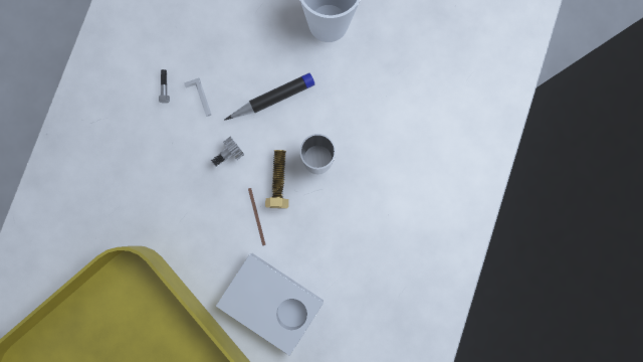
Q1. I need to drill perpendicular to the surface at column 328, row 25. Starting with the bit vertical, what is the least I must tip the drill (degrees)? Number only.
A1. 84

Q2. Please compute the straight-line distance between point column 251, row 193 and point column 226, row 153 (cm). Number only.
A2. 5.9

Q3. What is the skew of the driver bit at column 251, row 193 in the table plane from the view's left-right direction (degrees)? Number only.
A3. 75

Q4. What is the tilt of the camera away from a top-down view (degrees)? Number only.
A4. 6

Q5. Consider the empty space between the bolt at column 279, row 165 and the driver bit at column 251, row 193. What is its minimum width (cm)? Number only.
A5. 1.6

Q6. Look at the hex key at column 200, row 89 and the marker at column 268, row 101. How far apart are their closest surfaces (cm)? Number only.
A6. 1.9

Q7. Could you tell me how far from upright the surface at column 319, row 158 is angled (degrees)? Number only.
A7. 90

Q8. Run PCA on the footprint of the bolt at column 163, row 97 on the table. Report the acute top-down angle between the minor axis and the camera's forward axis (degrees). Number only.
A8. 87

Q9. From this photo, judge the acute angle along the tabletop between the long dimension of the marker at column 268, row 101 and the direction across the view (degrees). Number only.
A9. 26

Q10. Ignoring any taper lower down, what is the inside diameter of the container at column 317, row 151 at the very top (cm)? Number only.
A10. 3.7

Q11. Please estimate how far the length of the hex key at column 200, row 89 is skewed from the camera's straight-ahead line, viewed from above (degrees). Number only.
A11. 22

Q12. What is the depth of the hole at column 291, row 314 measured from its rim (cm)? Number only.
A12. 2.0

